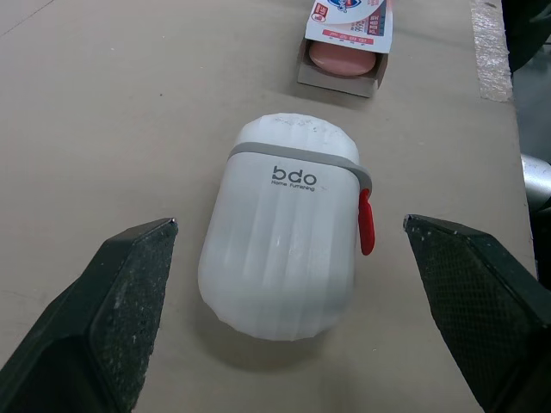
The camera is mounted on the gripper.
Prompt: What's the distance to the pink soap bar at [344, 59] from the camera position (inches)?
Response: 9.0 in

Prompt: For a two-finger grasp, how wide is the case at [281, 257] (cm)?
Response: 7.0 cm

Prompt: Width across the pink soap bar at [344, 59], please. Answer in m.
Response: 0.020 m

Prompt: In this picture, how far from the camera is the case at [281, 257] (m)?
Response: 0.125 m

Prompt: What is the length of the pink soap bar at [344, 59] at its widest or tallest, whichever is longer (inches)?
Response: 1.7 in

